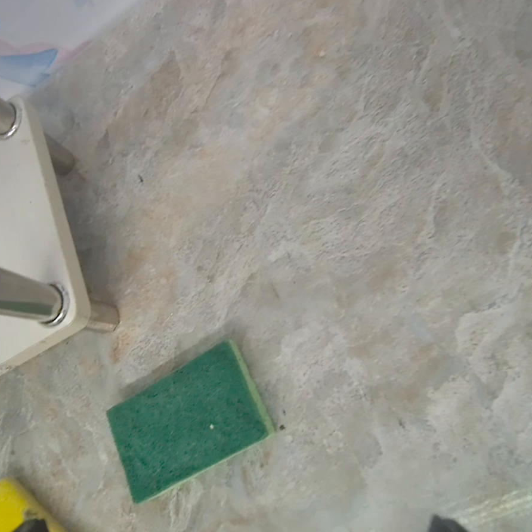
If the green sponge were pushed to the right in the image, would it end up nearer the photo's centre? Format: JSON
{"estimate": "yes"}
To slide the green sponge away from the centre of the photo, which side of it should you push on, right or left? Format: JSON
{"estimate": "right"}
